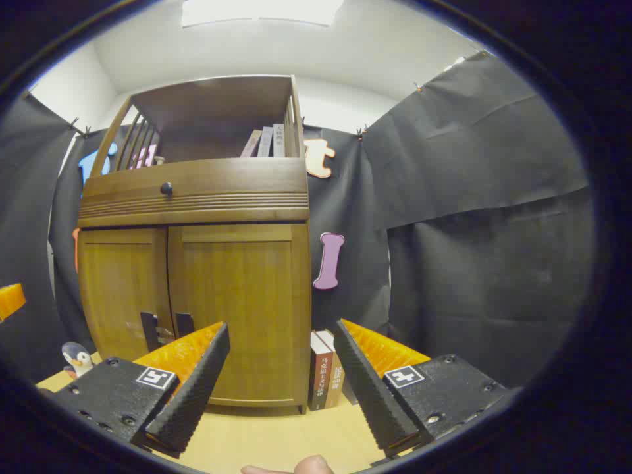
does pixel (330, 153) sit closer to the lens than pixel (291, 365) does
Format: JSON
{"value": false}

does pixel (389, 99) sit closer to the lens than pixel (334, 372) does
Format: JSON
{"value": false}

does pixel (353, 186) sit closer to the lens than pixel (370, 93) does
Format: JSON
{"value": true}

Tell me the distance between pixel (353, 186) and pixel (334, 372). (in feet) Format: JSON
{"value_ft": 3.7}

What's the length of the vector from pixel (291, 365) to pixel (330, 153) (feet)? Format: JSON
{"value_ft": 4.1}

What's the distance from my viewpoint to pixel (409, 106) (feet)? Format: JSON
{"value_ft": 2.7}

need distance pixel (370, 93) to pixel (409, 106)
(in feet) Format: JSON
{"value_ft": 3.6}

